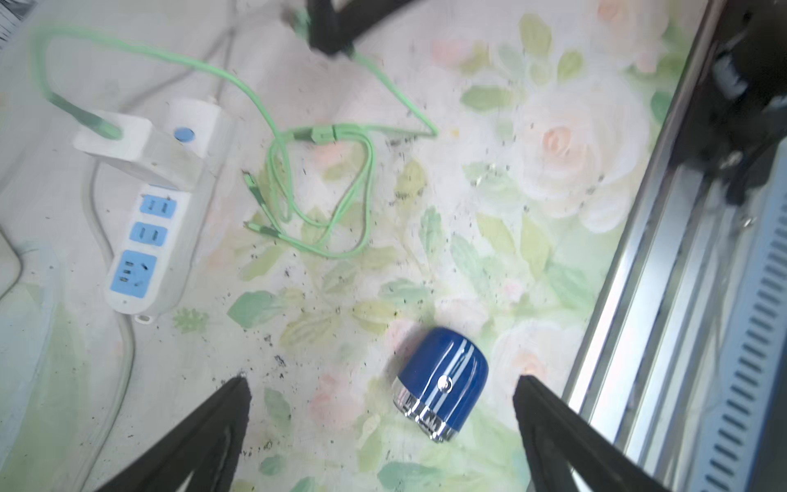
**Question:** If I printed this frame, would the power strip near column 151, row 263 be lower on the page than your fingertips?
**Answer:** No.

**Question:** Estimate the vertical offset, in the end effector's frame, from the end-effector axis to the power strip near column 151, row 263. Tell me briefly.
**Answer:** The gripper should go 3.9 centimetres down.

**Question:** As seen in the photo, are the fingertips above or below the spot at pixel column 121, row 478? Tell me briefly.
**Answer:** The fingertips appear above the spot at pixel column 121, row 478 in the photo.

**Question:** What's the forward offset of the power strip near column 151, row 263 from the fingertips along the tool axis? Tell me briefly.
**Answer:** Approx. 14.2 centimetres.

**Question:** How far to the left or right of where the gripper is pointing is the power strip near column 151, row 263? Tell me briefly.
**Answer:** About 20.2 centimetres to the left.

